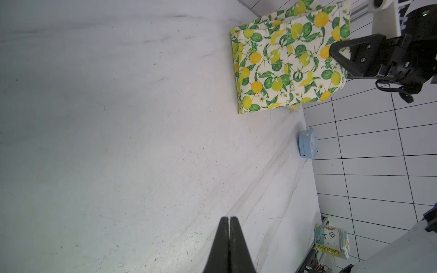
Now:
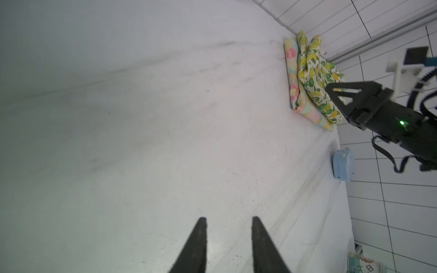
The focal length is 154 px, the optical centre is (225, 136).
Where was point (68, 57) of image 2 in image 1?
out of view
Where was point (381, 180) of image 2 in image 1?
[342, 156]
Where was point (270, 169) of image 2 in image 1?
[232, 148]
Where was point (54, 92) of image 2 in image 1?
out of view
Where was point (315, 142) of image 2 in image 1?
[280, 123]
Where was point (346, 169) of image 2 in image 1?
[309, 147]
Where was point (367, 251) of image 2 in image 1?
[332, 221]
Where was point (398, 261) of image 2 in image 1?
[356, 227]
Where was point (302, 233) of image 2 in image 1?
[268, 208]
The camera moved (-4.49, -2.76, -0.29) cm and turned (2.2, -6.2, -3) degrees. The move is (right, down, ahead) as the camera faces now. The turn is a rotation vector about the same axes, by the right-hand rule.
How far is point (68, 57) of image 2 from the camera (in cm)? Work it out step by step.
Same point in image 1: out of view, so can't triangulate
Depth by eye ≈ 14.3 cm
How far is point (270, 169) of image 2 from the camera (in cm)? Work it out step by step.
Same point in image 1: (232, 148)
Lens distortion: small
With the camera's turn undone = (232, 148) rotated by (-2.2, 6.2, 3) degrees = (248, 155)
Parallax in x = 248 - 270 = -22 px
Pixels from centre = 248 - 225 = 23 px
Depth = (focal length × move right - pixels from centre × move ahead) / parallax = (154 × (-4.49) - 23 × (-0.29)) / (-22) = (-691.46 - (-6.67)) / (-22) = -684.79 / (-22) = 31.1 cm
